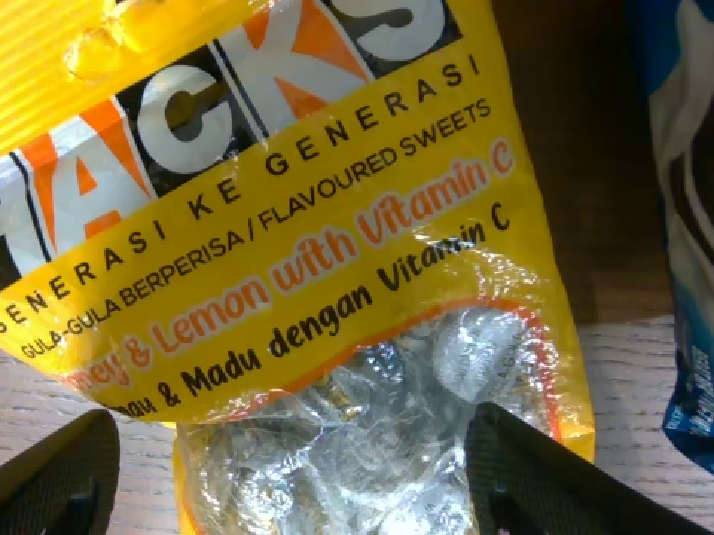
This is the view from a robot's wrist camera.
The side of the image the yellow packet located at (195,190) must move toward to reach the blue Oreo pack located at (707,415) is the right.
Vertical direction of the yellow packet located at (195,190) from the blue Oreo pack located at (707,415) in the frame: up
